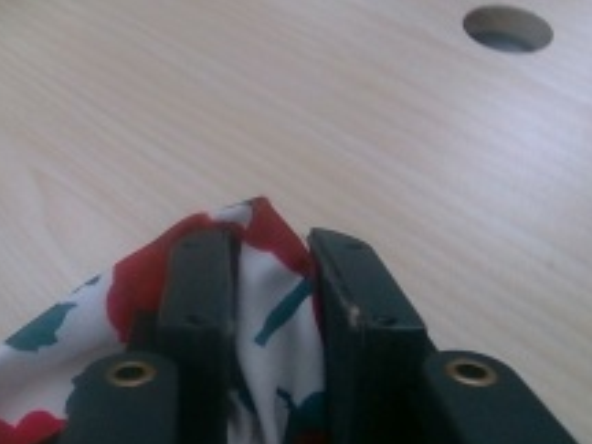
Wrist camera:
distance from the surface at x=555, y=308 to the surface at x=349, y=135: 12.0cm
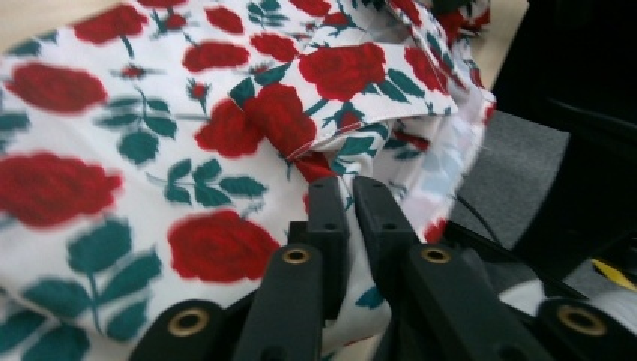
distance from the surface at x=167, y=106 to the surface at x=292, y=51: 8.7cm
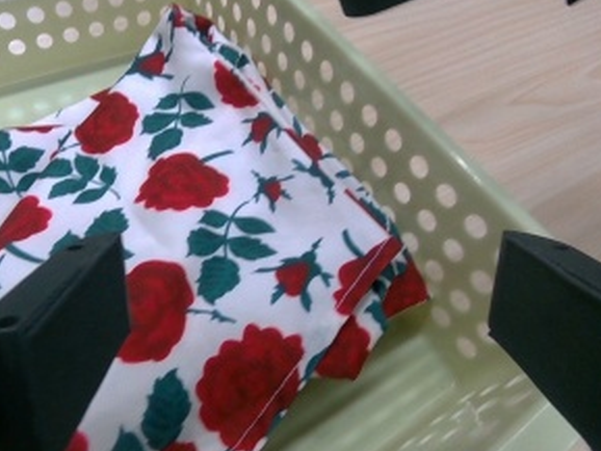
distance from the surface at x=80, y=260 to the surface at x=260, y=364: 8.3cm
